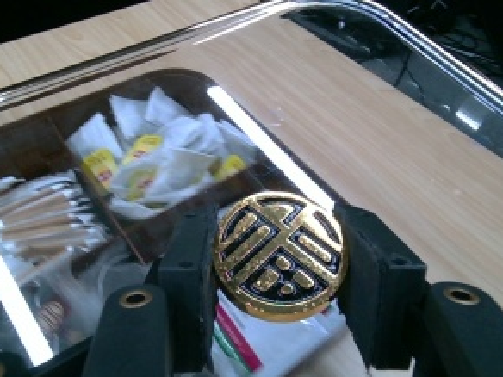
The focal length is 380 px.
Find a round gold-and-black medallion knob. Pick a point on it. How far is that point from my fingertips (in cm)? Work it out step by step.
Where the fingertips would meet: pixel (271, 228), depth: about 11.2 cm
Round gold-and-black medallion knob: pixel (279, 255), depth: about 9.0 cm
Forward = object depth - fingertip depth = 9.0 - 11.2 = -2.2 cm
Right of the fingertips: about 0.0 cm
Down from the fingertips: about 0.5 cm
Distance = sqrt(forward^2 + right^2 + down^2) = sqrt((-2.2)^2 + 0.0^2 + 0.5^2) = 2.3 cm
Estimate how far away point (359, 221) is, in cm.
8.9
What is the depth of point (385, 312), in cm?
7.3
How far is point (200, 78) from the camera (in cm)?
31.8
